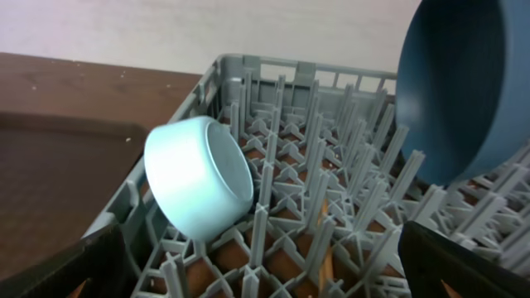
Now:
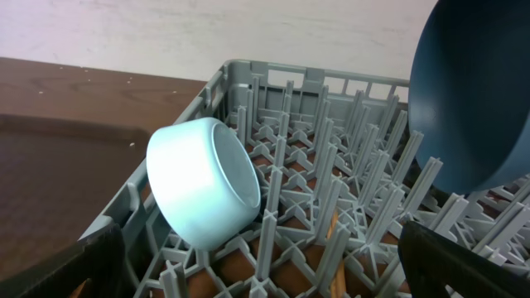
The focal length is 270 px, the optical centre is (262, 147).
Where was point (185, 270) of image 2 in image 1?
[184, 259]
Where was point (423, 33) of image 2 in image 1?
[409, 29]
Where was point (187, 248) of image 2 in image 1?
[185, 239]
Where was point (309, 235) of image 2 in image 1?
[300, 225]
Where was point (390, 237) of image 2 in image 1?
[376, 225]
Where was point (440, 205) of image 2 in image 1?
[422, 195]
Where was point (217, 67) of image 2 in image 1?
[210, 61]
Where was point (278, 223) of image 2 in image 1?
[271, 215]
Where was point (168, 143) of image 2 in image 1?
[164, 142]
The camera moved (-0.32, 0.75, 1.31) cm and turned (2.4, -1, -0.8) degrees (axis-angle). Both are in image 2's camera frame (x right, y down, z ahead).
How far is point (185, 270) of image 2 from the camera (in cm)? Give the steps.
Same point in image 1: (184, 259)
Lens distortion: small
With the camera's turn undone = (184, 259) rotated by (-2.4, 1, 0.8) degrees = (186, 271)
Shift in x = 186 − 185 = 1 px, too small to triangulate
Estimated depth ≈ 23.6 cm
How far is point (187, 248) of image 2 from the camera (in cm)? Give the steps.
Same point in image 1: (185, 239)
Lens distortion: small
With the camera's turn undone = (185, 239) rotated by (-2.4, 1, 0.8) degrees = (188, 250)
Shift in y = 250 − 248 = 2 px, too small to triangulate
Estimated depth ≈ 26.0 cm
